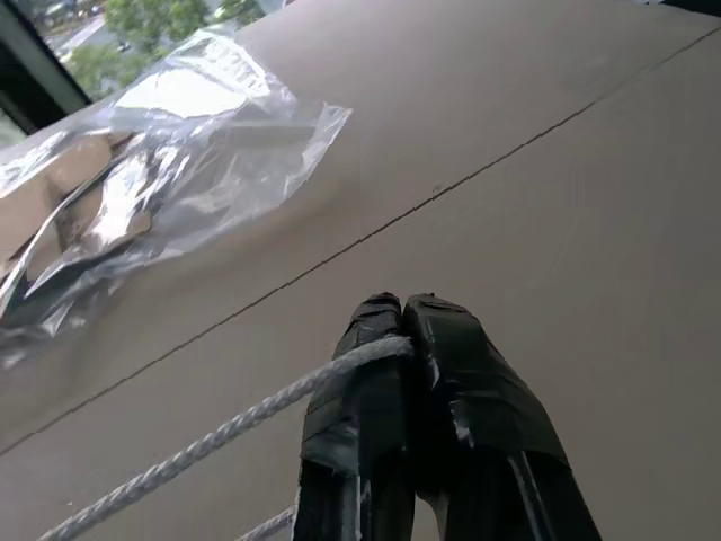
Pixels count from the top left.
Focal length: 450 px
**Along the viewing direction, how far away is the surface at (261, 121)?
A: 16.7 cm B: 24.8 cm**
B

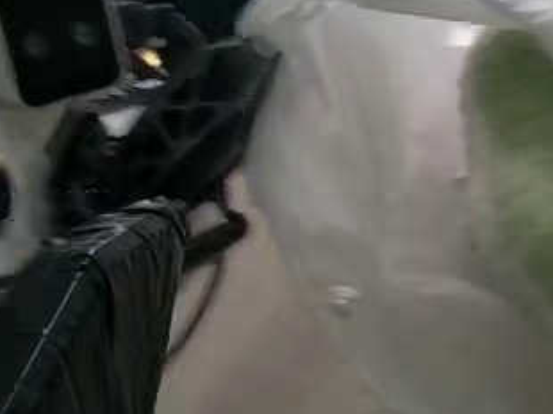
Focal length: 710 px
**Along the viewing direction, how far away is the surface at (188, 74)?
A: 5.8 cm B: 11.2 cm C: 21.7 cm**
C

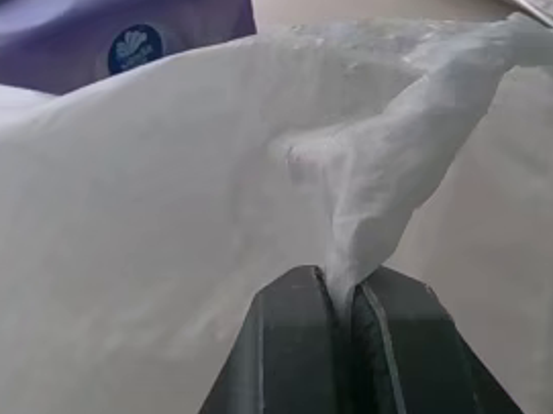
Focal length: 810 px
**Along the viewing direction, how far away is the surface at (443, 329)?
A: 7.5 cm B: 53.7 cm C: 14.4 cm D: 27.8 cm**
A

